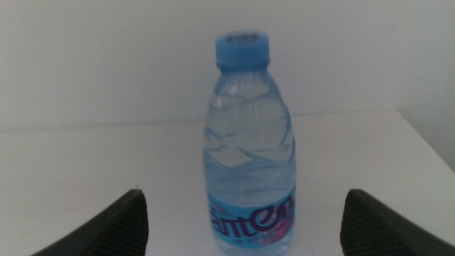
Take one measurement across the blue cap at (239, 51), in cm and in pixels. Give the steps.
True size ≈ 2.9 cm
Endpoints: (216, 53), (268, 49)
Size in pixels = √((268 - 216)² + (53 - 49)²) = 52 px
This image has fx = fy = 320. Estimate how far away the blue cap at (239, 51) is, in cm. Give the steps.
Depth = focal length · true size / size in pixels = 320 · 2.9 / 52 = 17.8 cm
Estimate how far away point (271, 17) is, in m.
0.394
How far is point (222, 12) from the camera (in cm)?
39.4
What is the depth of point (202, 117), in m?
0.470
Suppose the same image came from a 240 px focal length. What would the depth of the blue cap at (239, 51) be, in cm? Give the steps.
Depth = focal length · true size / size in pixels = 240 · 2.9 / 52 = 13.4 cm
